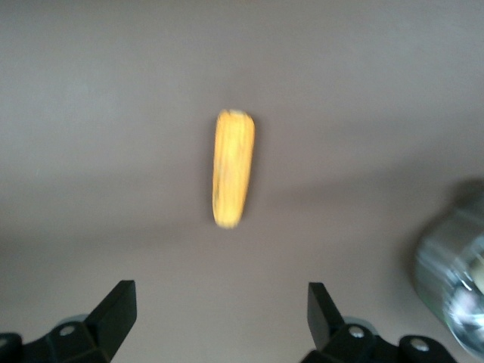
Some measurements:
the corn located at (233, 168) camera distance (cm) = 38.1
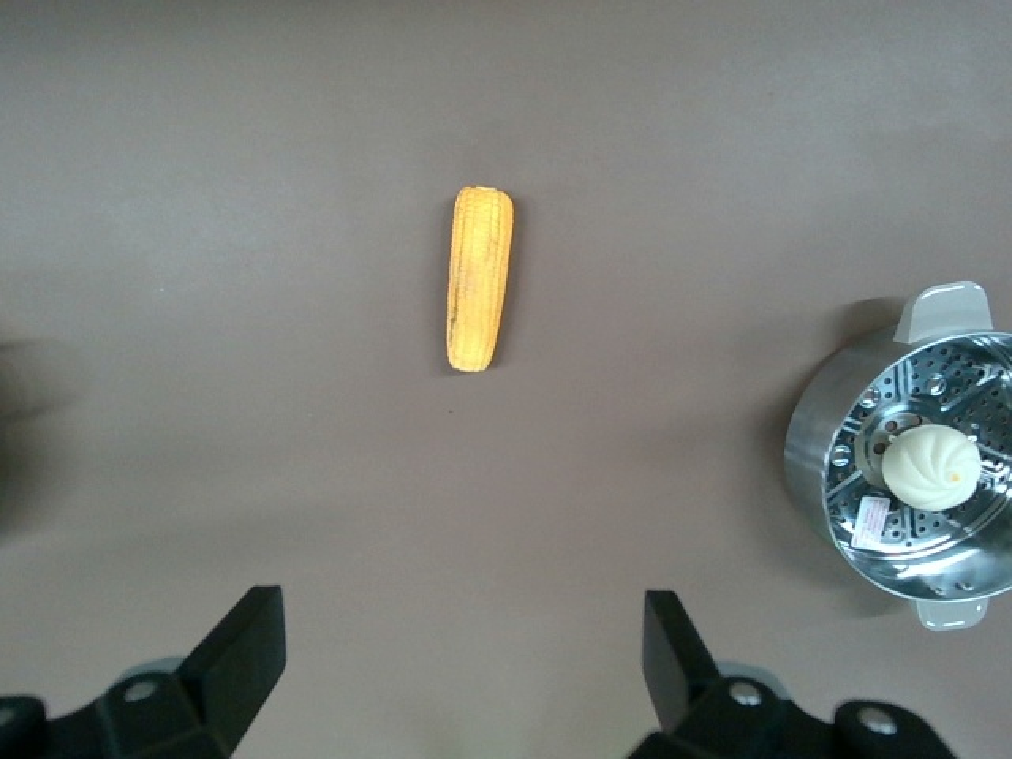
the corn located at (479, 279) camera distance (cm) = 50.8
